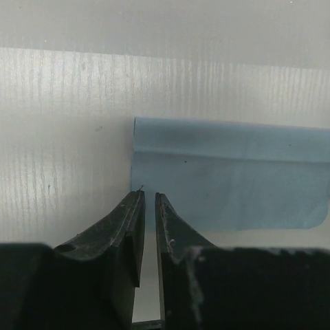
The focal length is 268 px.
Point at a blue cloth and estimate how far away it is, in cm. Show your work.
Location: (236, 179)
Endpoints: (234, 229), (240, 124)
Apparent span = √((240 - 234)² + (229 - 124)²) = 105 px
Real span ≈ 6.8 cm
Distance = focal length · real span / apparent span = 268 · 6.8 / 105 = 17.4 cm
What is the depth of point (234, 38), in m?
0.153
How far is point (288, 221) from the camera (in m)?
0.184
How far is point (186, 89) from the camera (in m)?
0.154
